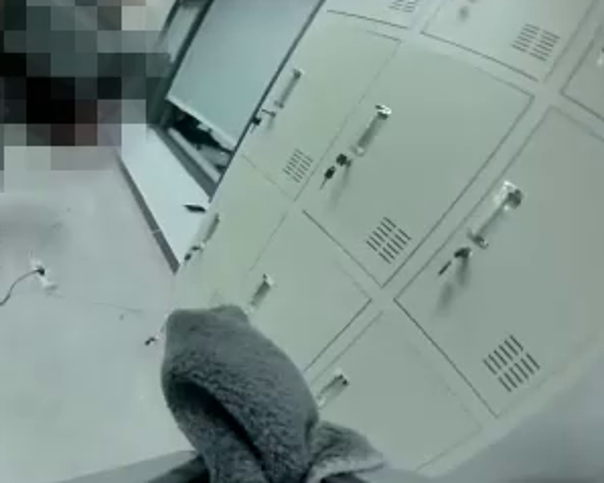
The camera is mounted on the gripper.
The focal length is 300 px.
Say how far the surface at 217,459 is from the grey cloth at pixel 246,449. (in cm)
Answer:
Roughly 1.0 cm in a straight line.
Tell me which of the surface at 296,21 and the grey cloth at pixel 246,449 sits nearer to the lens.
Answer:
I'd say the grey cloth at pixel 246,449.
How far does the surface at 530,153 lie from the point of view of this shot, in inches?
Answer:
16.8 in from the camera.
